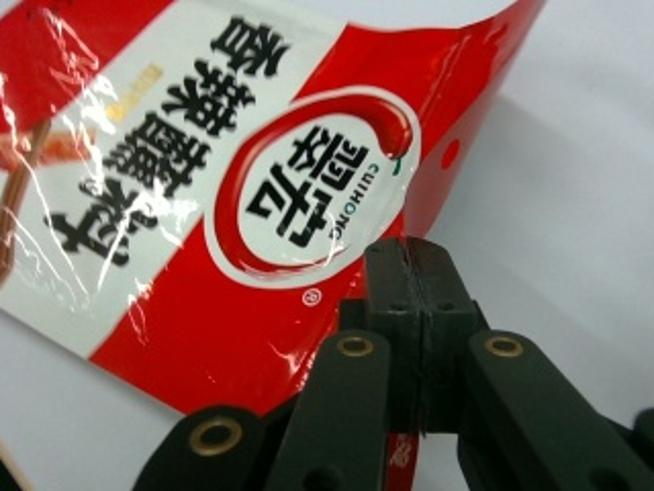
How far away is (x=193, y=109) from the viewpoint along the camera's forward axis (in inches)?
6.35

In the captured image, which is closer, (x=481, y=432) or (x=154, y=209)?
(x=481, y=432)

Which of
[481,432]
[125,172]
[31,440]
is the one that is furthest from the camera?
[125,172]

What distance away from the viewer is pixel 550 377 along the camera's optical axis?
0.200 feet

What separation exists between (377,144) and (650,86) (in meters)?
0.116

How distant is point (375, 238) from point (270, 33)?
0.099 m

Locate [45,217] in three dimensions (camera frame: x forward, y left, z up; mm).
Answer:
(140, 84, 8)

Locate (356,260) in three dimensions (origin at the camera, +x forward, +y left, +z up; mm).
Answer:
(132, -9, -5)

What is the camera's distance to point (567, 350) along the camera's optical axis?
12.7cm

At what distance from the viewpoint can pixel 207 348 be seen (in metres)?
0.128

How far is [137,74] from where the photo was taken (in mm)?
162

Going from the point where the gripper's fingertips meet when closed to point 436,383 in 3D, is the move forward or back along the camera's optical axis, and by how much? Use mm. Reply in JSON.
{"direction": "back", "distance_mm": 34}

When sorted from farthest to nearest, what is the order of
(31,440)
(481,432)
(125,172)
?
(125,172), (31,440), (481,432)

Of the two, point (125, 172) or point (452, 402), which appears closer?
point (452, 402)

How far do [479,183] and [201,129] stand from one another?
99 millimetres

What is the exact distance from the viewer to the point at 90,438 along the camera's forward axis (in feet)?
0.408

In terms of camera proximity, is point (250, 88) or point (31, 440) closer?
point (31, 440)

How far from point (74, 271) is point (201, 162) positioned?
5.0cm

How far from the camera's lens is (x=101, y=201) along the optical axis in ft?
0.474

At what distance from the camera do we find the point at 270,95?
16.5 cm

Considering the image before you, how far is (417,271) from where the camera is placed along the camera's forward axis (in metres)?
0.091

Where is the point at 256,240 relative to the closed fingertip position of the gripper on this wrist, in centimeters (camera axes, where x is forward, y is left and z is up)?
(2.8, 3.9, 0.8)

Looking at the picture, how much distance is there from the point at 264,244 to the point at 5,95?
9.7cm

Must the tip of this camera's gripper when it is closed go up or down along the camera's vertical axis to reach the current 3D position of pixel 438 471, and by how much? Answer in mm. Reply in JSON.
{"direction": "down", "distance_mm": 50}

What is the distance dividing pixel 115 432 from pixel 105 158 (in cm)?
8.4

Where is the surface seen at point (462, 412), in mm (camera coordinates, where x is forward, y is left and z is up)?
(75, -24, -29)

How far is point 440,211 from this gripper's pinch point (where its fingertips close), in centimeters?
4.4
